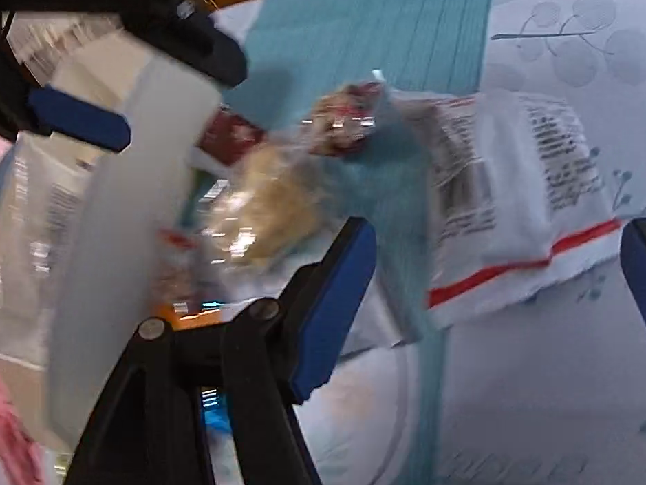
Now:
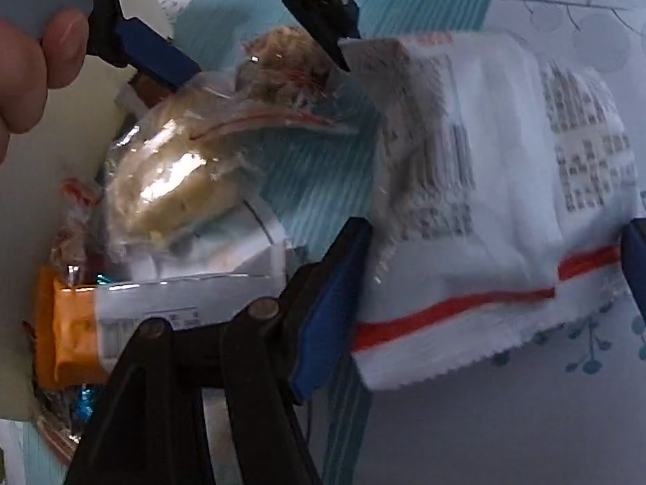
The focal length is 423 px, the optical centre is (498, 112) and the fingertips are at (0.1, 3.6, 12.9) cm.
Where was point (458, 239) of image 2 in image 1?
[486, 233]
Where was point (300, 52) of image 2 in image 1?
[357, 111]
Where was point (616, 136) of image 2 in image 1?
[583, 159]
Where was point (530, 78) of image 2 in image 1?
[525, 126]
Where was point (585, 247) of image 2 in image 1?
[569, 232]
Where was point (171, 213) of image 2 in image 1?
[271, 241]
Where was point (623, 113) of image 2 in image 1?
[591, 128]
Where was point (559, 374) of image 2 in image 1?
[573, 303]
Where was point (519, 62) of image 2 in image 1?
[517, 115]
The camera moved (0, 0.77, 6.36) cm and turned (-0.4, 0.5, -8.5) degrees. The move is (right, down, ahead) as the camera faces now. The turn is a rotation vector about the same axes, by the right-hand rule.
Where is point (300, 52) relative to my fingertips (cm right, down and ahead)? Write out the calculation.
Match in image 1: (357, 111)
Lens distortion: too large to triangulate
Depth by eye: about 15.7 cm
Right of the camera: about -8.0 cm
Down from the camera: about -2.4 cm
Offset = (right, down, depth) - fingertips = (-8.0, -2.4, 15.7) - (0.1, 3.6, 12.9) = (-8.1, -6.0, 2.8) cm
Is that point where the fingertips would close? no
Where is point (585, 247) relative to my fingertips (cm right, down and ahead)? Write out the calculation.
Match in image 1: (569, 232)
Lens distortion: too large to triangulate
Depth by eye: about 11.1 cm
Right of the camera: about 2.4 cm
Down from the camera: about 3.7 cm
Offset = (right, down, depth) - fingertips = (2.4, 3.7, 11.1) - (0.1, 3.6, 12.9) = (2.3, 0.1, -1.8) cm
Is that point where the fingertips would close? maybe
